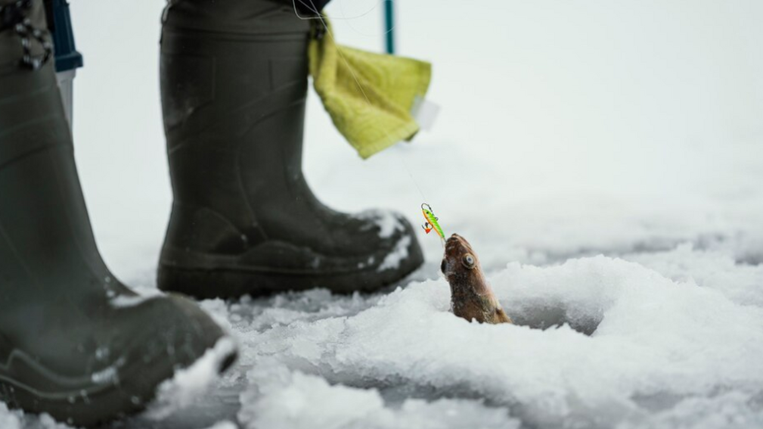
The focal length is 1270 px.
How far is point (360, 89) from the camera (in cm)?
163.1
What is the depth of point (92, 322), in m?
1.23
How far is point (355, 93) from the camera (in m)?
1.64
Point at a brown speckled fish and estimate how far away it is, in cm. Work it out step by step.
Pixel: (469, 284)
Opposite edges: (448, 238), (487, 322)
Size in the image = √((487 − 448)² + (322 − 238)²) = 93 px
Physical size ≈ 9.9 cm
Distance from the camera = focal length × physical size ÷ size in the image = 1270 × 9.9 ÷ 93 = 135.2 cm
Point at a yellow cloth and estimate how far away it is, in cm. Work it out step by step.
Pixel: (368, 93)
Opposite edges: (310, 46), (416, 131)
Size in the image = √((416 − 310)² + (131 − 46)²) = 136 px
Physical size ≈ 17.5 cm
Distance from the camera = focal length × physical size ÷ size in the image = 1270 × 17.5 ÷ 136 = 163.4 cm
